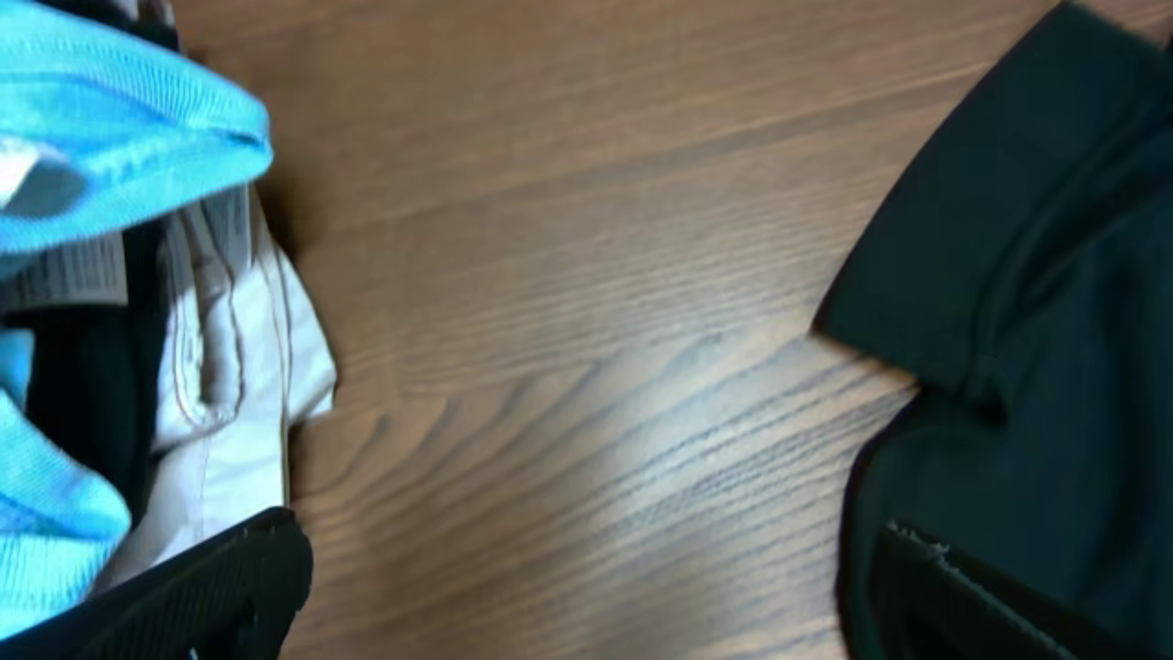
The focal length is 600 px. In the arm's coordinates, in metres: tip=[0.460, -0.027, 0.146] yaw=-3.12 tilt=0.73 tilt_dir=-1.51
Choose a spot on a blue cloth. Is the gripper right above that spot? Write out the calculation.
Blue cloth: pixel (153, 131)
Spot straight below the gripper: (596, 515)
Offset right in the image: about -0.138 m
Offset up in the image: about 0.115 m
Image right, in the arm's axes = (cos(yaw), sin(yaw)) = (cos(-3.12), sin(-3.12)) = (-1.000, -0.022)
Image up, in the arm's axes = (-sin(yaw), cos(yaw)) = (0.022, -1.000)
Move = offset right * image right + offset up * image up = -0.138 * (-1.000, -0.022) + 0.115 * (0.022, -1.000) = (0.141, -0.112) m
Goal = tip + move = (0.460, -0.027) + (0.141, -0.112) = (0.601, -0.139) m
Distance to move = sqrt(0.141^2 + (-0.112)^2) = 0.180 m
Lined up (within 0.02 m)? 0.180 >= 0.02, so no
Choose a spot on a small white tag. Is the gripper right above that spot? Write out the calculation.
Small white tag: pixel (76, 275)
Spot straight below the gripper: (596, 515)
Offset right in the image: about -0.158 m
Offset up in the image: about 0.069 m
Image right, in the arm's axes = (cos(yaw), sin(yaw)) = (cos(-3.12), sin(-3.12)) = (-1.000, -0.022)
Image up, in the arm's axes = (-sin(yaw), cos(yaw)) = (0.022, -1.000)
Move = offset right * image right + offset up * image up = -0.158 * (-1.000, -0.022) + 0.069 * (0.022, -1.000) = (0.160, -0.066) m
Goal = tip + move = (0.460, -0.027) + (0.160, -0.066) = (0.620, -0.093) m
Distance to move = sqrt(0.160^2 + (-0.066)^2) = 0.173 m
Lined up (within 0.02 m)? 0.173 >= 0.02, so no
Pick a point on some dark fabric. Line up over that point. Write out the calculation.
Dark fabric: pixel (1003, 285)
Spot straight below the gripper: (596, 515)
Offset right in the image: about 0.175 m
Offset up in the image: about 0.096 m
Image right, in the arm's axes = (cos(yaw), sin(yaw)) = (cos(-3.12), sin(-3.12)) = (-1.000, -0.022)
Image up, in the arm's axes = (-sin(yaw), cos(yaw)) = (0.022, -1.000)
Move = offset right * image right + offset up * image up = 0.175 * (-1.000, -0.022) + 0.096 * (0.022, -1.000) = (-0.173, -0.100) m
Goal = tip + move = (0.460, -0.027) + (-0.173, -0.100) = (0.287, -0.127) m
Distance to move = sqrt((-0.173)^2 + (-0.100)^2) = 0.200 m
Lined up before the move (within 0.02 m)? 0.200 >= 0.02, so no
